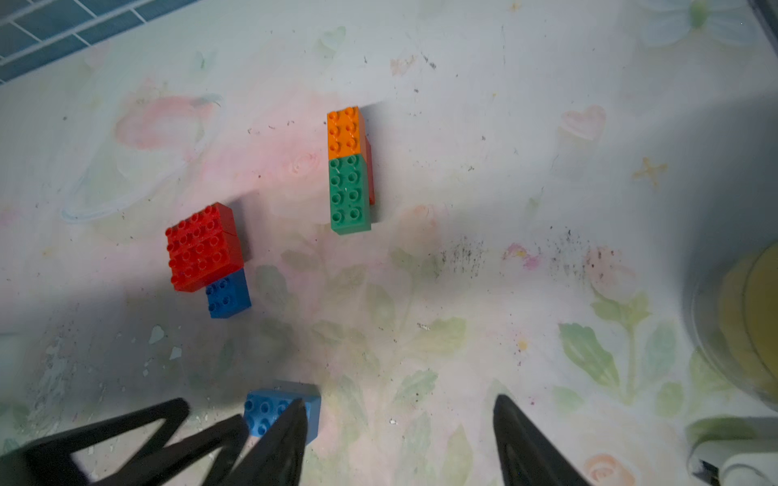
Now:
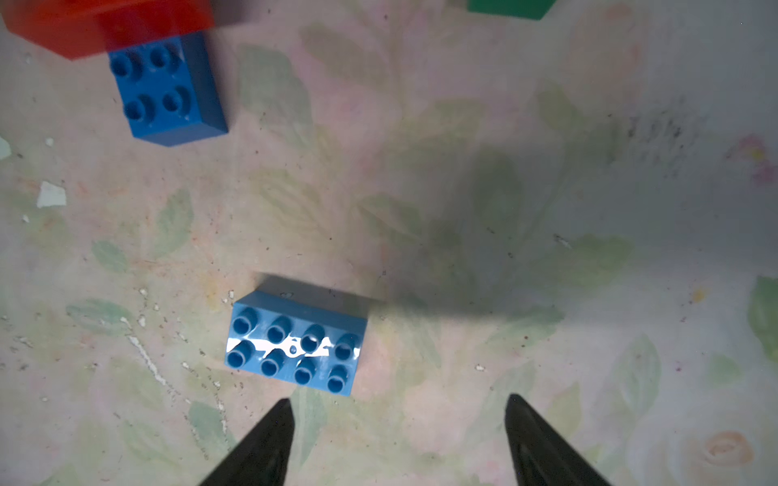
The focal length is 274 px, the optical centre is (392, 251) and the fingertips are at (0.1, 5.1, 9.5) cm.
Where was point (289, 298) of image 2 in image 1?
[278, 389]
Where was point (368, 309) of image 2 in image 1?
[321, 389]
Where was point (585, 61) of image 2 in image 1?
[409, 233]
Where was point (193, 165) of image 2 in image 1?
[236, 325]
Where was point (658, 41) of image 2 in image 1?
[442, 215]
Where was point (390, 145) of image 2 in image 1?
[323, 294]
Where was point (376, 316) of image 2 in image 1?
[325, 393]
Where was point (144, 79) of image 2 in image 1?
[217, 294]
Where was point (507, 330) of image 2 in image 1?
[404, 391]
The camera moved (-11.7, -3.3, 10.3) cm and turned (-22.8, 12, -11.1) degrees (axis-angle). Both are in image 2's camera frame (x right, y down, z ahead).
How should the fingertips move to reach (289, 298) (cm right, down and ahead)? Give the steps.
Same point in image 1: (278, 389)
Lens distortion: small
Corrected for the turn = (278, 389) rotated by (22.8, -12, 11.1) degrees = (203, 249)
Disparity in x = 203 - 289 = -86 px
Pixels from centre = 203 - 392 = -189 px
Depth = (focal length * move right - pixels from centre * move ahead) / disparity = (274 * (-11.7) - (-189) * 10.3) / (-86) = (-3205.8 - (-1946.7)) / (-86) = -1259.1 / (-86) = 14.6 cm
Right of the camera = (x - centre x) * depth / focal length = (289 - 392) * 14.6 / 274 = -5.5 cm
Down from the camera = (y - centre y) * depth / focal length = (298 - 251) * 14.6 / 274 = 2.5 cm
From the fingertips = (right, down, depth) - fingertips = (-5.5, 2.5, 14.6) - (0.1, 5.1, 9.5) = (-5.6, -2.6, 5.1) cm
Between the fingers? no
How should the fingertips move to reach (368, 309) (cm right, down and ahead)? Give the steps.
Same point in image 1: (321, 389)
Lens distortion: small
Corrected for the turn = (321, 389) rotated by (22.8, -12, 11.1) degrees = (251, 255)
Disparity in x = 251 - 368 = -117 px
Pixels from centre = 251 - 392 = -141 px
Depth = (focal length * move right - pixels from centre * move ahead) / disparity = (274 * (-11.7) - (-141) * 10.3) / (-117) = (-3205.8 - (-1452.3)) / (-117) = -1753.5 / (-117) = 15.0 cm
Right of the camera ~ -1.3 cm
Down from the camera ~ 3.0 cm
From the fingertips = (right, down, depth) - fingertips = (-1.3, 3.0, 15.0) - (0.1, 5.1, 9.5) = (-1.4, -2.1, 5.5) cm
Between the fingers? no
